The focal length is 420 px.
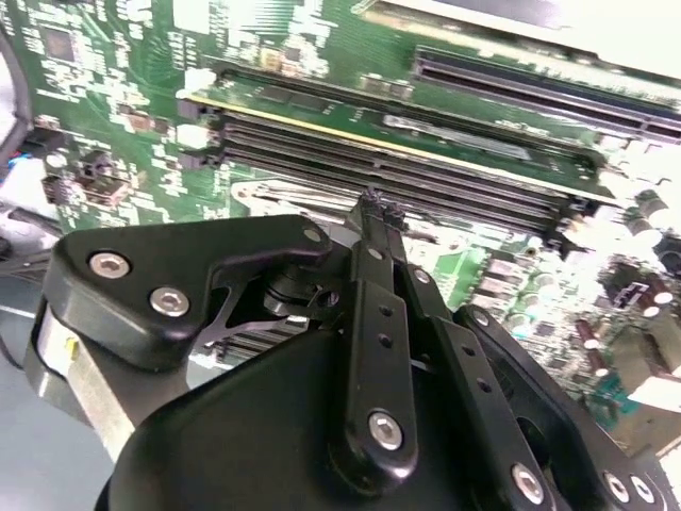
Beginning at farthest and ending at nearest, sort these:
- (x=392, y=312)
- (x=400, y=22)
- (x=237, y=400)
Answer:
(x=400, y=22)
(x=392, y=312)
(x=237, y=400)

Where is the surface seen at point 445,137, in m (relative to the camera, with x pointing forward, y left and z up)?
(0.135, -0.034, 0.037)

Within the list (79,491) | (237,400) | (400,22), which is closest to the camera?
(237,400)

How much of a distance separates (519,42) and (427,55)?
0.029 m

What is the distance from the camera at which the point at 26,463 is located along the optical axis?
195 millimetres

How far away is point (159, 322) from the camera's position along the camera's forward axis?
0.221ft

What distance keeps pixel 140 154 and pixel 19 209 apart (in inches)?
4.37

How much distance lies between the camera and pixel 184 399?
6.2cm

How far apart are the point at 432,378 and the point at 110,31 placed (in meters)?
0.161

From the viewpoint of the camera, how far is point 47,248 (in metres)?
0.246

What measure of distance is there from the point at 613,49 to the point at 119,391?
157 millimetres

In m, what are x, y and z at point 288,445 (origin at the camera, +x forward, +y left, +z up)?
(0.062, 0.007, -0.028)

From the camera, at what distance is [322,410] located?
0.231 feet

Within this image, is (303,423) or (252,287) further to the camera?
(252,287)

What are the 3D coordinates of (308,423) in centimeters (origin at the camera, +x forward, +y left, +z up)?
(6.7, 0.5, -2.7)

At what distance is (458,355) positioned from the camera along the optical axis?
88 mm

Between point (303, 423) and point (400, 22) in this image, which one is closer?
point (303, 423)

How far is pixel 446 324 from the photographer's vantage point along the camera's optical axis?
3.87 inches

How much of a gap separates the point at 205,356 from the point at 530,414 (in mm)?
182

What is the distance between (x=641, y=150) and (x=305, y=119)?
0.116 meters

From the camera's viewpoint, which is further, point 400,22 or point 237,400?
point 400,22

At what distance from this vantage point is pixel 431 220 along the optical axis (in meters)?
0.176

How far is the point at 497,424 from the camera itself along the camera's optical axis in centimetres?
7.3
